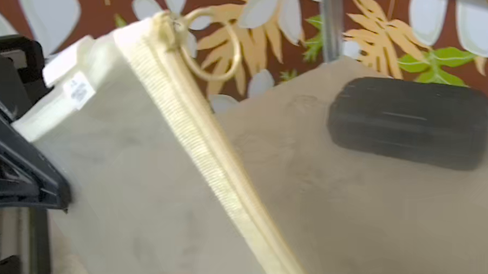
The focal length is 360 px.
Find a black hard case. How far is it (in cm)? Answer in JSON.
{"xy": [408, 123], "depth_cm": 55.5}
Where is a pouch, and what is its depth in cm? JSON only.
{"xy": [204, 244], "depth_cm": 14.4}
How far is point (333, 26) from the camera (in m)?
0.886
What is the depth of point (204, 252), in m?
0.145
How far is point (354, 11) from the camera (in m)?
0.830
